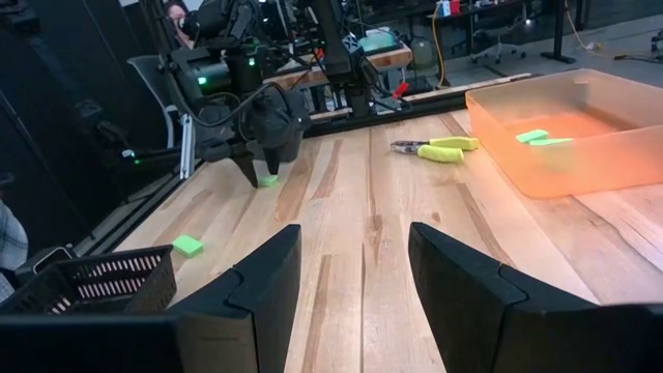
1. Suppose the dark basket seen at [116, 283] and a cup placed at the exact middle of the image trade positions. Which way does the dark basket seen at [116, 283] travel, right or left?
right
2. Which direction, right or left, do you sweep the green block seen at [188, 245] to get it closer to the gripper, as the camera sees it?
right
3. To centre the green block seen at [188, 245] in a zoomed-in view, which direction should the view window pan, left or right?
left
